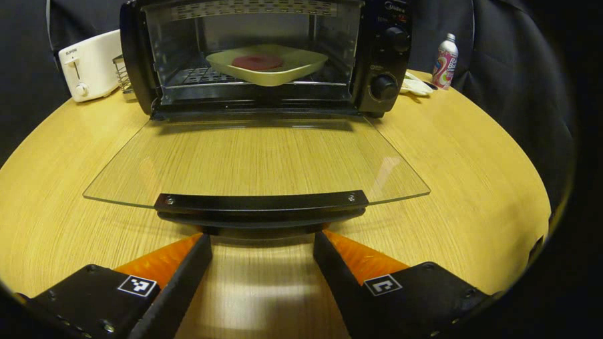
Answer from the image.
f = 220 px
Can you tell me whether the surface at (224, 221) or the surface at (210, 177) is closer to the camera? The surface at (224, 221).
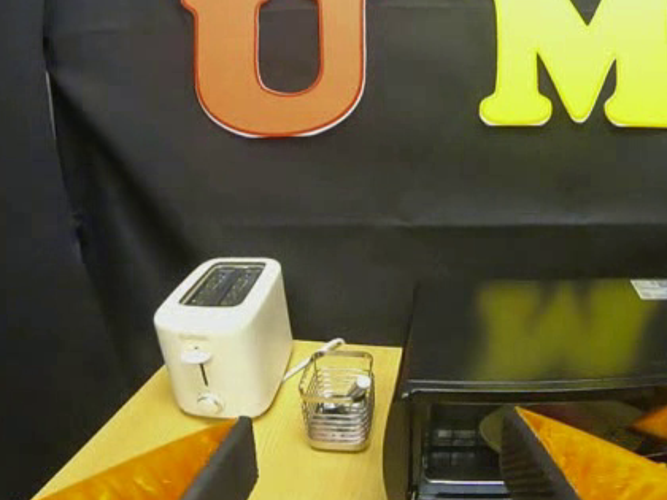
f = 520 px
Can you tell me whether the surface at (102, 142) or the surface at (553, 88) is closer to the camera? The surface at (553, 88).
